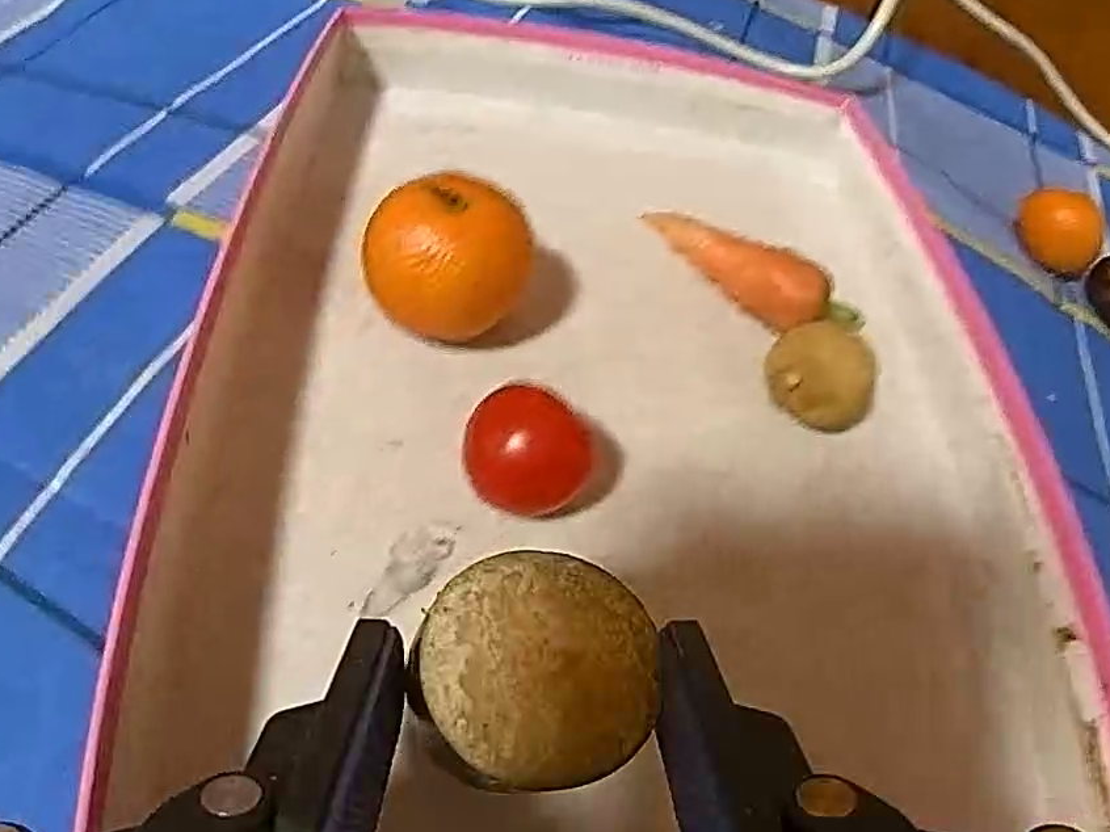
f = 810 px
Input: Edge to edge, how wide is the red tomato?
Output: 2.6 cm.
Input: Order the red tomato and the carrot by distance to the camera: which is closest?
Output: The red tomato.
